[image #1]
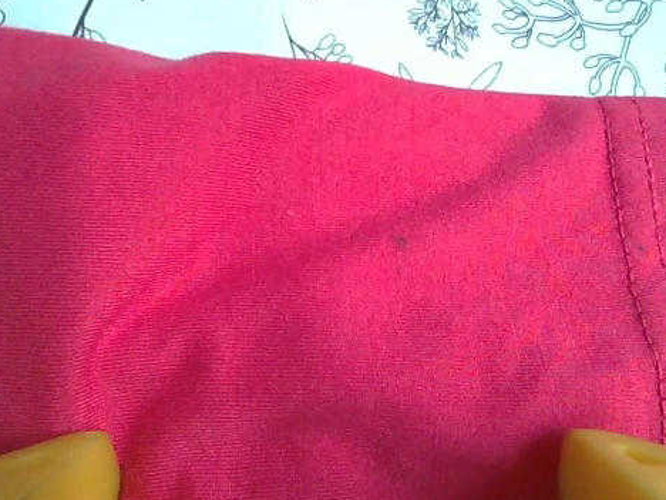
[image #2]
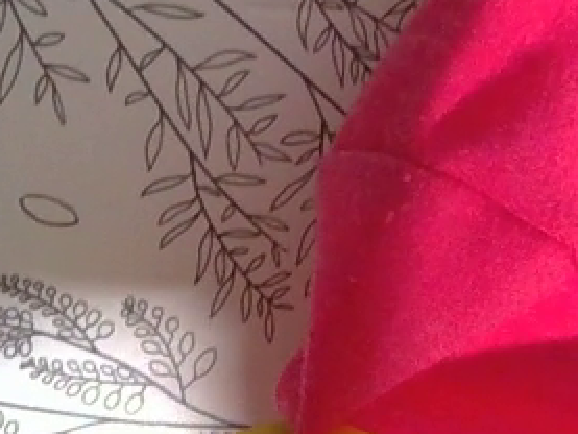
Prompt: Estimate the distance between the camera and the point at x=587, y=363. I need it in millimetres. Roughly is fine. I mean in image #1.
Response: It's about 103 millimetres away.

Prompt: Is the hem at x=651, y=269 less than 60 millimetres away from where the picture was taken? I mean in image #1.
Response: No

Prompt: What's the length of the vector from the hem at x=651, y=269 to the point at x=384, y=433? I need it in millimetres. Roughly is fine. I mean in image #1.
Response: Around 65 millimetres.

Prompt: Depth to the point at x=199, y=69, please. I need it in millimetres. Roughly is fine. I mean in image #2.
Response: It's 111 millimetres away.

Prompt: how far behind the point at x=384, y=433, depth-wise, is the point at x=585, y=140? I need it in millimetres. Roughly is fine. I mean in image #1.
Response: By about 26 millimetres.

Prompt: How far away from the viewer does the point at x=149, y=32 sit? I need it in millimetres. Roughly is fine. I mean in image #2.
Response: Somewhere near 108 millimetres.

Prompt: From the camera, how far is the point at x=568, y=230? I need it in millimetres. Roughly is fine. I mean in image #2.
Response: Its depth is about 125 millimetres.

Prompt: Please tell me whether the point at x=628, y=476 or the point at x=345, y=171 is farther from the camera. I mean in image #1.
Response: The point at x=345, y=171 is more distant.

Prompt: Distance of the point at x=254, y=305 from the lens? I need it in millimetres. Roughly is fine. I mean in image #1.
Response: That's 98 millimetres.

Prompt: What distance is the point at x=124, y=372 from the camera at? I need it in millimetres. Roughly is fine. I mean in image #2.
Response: Somewhere near 119 millimetres.

